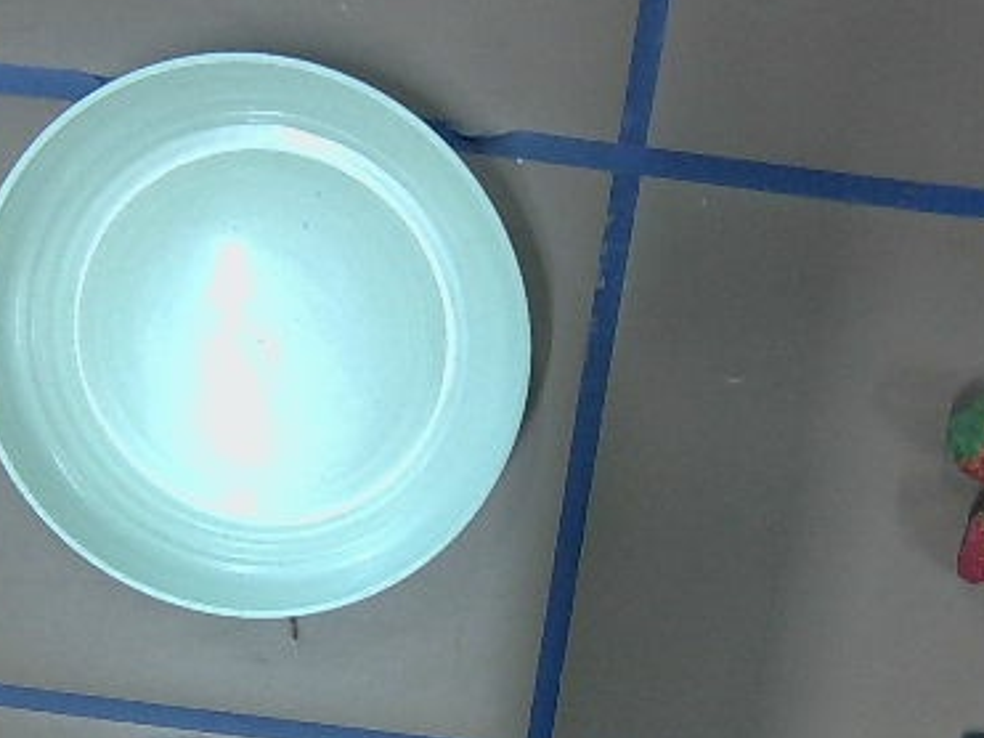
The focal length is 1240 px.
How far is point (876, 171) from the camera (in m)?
0.435
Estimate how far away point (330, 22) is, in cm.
42.5
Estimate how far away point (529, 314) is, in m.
0.449
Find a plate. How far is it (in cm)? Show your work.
Location: (250, 335)
Edges: (249, 54), (249, 617)
Size in pixels = 617 - 54 = 563 px
Real size ≈ 19.6 cm
Distance from the camera = focal length · real size / size in pixels = 1240 · 19.6 / 563 = 43.2 cm
